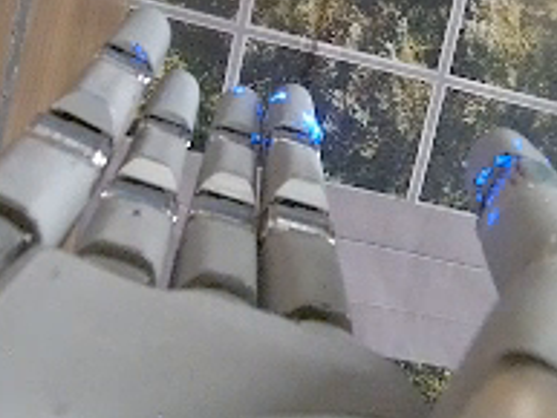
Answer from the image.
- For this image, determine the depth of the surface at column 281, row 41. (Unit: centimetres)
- 58.6 centimetres
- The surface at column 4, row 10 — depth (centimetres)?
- 30.7 centimetres
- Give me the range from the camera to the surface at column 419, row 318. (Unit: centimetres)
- 65.7 centimetres
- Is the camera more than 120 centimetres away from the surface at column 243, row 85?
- No
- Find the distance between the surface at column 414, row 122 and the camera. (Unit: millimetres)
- 608 millimetres
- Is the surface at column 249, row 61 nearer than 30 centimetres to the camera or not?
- No
